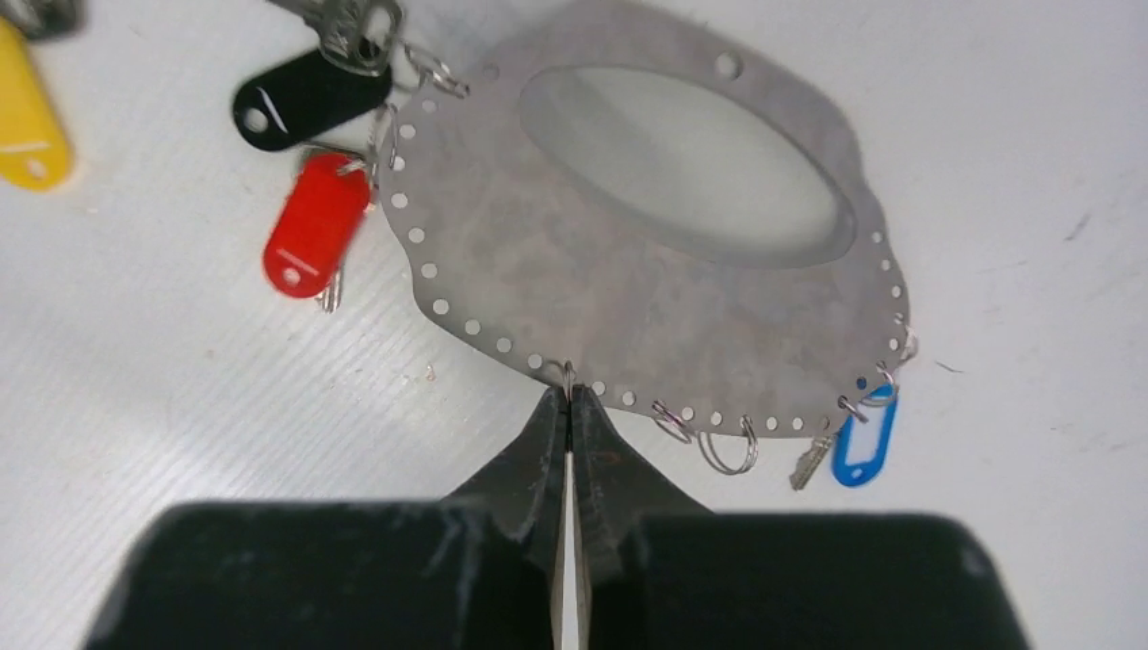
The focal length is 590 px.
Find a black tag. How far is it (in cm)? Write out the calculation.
Location: (305, 95)
Edge pixels: (237, 128), (357, 74)
Size in pixels = √((357 − 237)² + (128 − 74)²) = 132 px
Actual size ≈ 4.0 cm
Distance from the camera = focal length × actual size / size in pixels = 590 × 4.0 / 132 = 17.9 cm
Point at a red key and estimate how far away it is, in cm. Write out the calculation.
Location: (328, 199)
Edge pixels: (285, 292), (349, 158)
Size in pixels = √((349 − 285)² + (292 − 158)²) = 148 px
Actual size ≈ 4.8 cm
Distance from the camera = focal length × actual size / size in pixels = 590 × 4.8 / 148 = 19.1 cm
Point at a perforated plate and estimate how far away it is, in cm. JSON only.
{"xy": [547, 283], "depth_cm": 18.1}
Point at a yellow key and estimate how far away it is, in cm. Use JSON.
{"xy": [34, 145], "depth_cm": 16.8}
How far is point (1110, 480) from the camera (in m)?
0.256
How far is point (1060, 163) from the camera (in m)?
0.208
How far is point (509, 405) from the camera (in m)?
0.212
